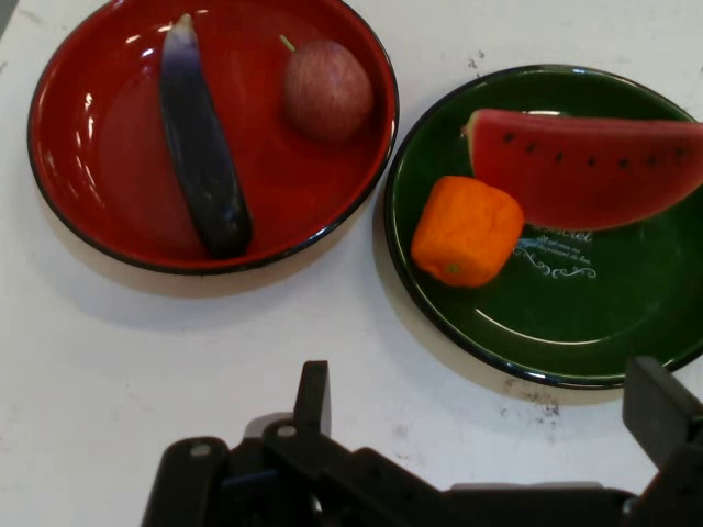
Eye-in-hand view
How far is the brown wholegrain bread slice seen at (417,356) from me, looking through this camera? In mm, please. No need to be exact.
not in the image
Give the pixel coordinates of the watermelon slice.
(587,165)
